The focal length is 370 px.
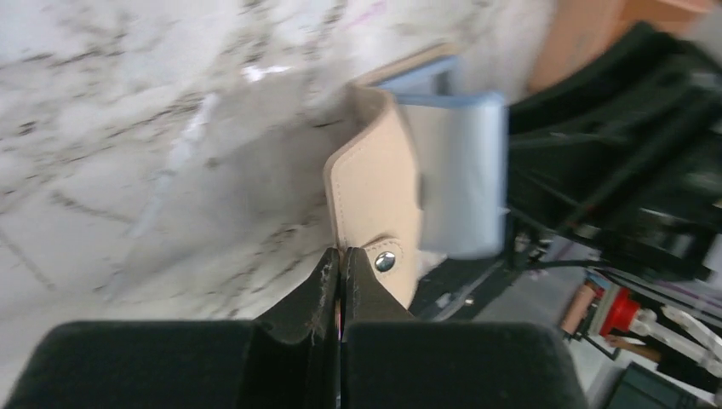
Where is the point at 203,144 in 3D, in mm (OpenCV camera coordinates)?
(-61, -24, 139)

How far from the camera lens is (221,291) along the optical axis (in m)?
0.170

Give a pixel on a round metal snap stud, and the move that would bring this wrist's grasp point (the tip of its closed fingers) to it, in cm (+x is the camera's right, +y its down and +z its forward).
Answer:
[385, 262], offset (1.7, 0.6, 1.8)

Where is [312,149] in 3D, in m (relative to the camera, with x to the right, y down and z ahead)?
(-0.025, -0.028, 0.175)

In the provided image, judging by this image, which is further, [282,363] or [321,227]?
[321,227]

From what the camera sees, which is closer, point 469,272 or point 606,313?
point 469,272

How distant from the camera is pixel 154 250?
0.141 meters

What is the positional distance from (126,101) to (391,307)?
0.345 ft

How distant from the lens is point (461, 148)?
0.562ft

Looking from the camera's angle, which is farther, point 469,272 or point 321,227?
point 469,272

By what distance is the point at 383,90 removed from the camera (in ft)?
0.550

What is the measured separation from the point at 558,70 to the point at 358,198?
229mm

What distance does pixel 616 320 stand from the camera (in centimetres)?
115.2

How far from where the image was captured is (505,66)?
0.268 metres

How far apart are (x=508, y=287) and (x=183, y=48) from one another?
0.436 metres

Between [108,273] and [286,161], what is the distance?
8.1 cm

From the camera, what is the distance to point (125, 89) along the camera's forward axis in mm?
116

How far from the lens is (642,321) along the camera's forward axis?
112.9cm
